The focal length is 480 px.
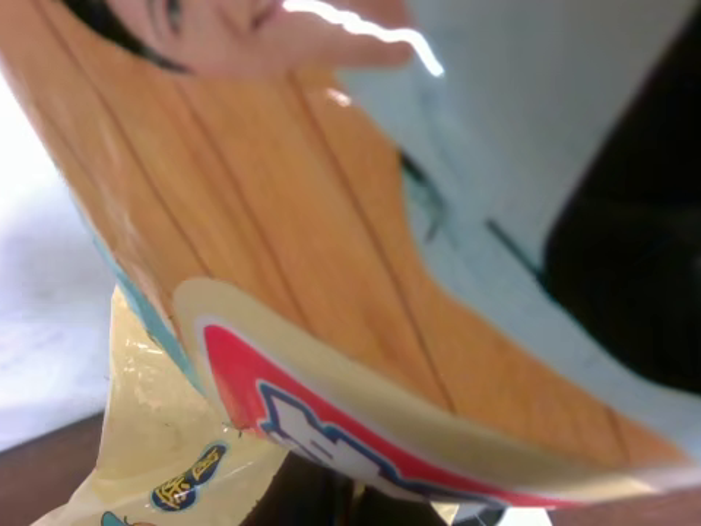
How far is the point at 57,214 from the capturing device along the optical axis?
174 mm

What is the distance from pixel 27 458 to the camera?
34.8 cm

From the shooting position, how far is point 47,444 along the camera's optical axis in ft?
1.136

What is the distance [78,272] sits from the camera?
20.6 cm

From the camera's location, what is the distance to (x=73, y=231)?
18.4 cm

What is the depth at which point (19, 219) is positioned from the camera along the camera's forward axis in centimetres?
17.3

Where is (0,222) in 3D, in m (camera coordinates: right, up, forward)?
(-0.129, 0.015, 0.172)

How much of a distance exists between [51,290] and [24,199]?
0.204ft

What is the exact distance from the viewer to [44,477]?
0.333 metres

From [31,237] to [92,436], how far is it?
207 mm

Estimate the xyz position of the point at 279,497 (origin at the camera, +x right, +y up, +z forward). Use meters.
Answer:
(-0.009, -0.031, 0.062)

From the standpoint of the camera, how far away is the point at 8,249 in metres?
0.184

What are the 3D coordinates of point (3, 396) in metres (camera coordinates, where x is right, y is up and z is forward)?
(-0.216, -0.083, 0.290)

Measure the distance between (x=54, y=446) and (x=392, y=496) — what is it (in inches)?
14.65

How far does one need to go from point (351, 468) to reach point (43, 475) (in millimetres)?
368

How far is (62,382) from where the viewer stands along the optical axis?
28.9 centimetres
